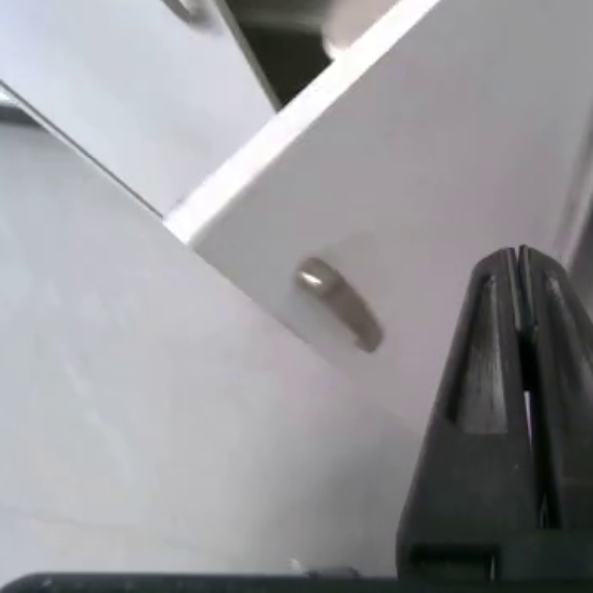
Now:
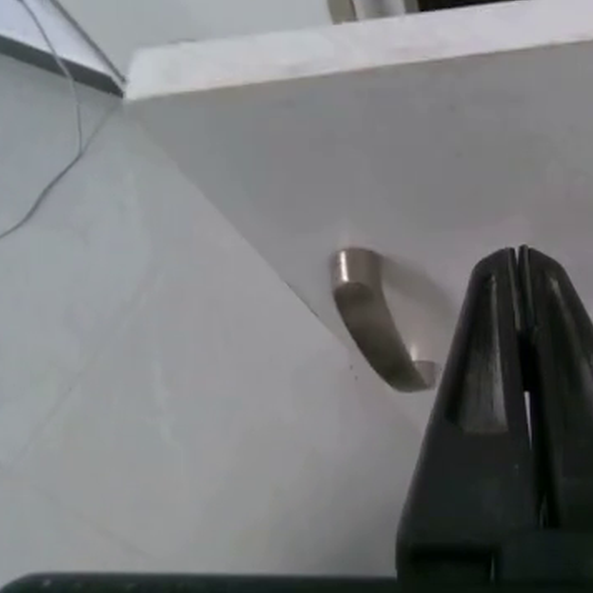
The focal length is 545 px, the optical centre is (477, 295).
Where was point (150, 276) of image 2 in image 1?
[43, 276]
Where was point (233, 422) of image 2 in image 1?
[158, 386]
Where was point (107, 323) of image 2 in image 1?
[8, 327]
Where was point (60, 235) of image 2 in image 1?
out of view
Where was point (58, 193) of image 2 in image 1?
out of view
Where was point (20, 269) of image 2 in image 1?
out of view
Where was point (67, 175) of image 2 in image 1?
out of view
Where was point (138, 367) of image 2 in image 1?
[52, 360]
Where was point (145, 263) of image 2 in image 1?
[34, 265]
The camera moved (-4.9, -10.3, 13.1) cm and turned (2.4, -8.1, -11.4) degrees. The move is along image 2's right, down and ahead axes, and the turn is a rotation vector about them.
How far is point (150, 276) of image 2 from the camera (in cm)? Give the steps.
Same point in image 1: (43, 276)
Lens distortion: small
Without the rotation = (43, 276) rotated by (-2.4, 8.1, 11.4) degrees = (166, 229)
Disparity in y = 229 − 276 = -47 px
Pixels from centre = 229 − 295 = -66 px
Depth = (focal length × move down − pixels from centre × move ahead) / disparity = (545 × (-10.3) − (-66) × 13.1) / (-47) = (-5613.5 − (-864.6)) / (-47) = -4748.9 / (-47) = 101.0 cm
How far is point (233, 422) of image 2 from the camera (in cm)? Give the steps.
Same point in image 1: (158, 386)
Lens distortion: small
Without the rotation = (158, 386) rotated by (-2.4, 8.1, 11.4) degrees = (240, 349)
Disparity in y = 349 − 422 = -73 px
Pixels from centre = 349 − 295 = 54 px
Depth = (focal length × move down − pixels from centre × move ahead) / disparity = (545 × (-10.3) − 54 × 13.1) / (-73) = (-5613.5 − 707.4) / (-73) = -6320.9 / (-73) = 86.6 cm
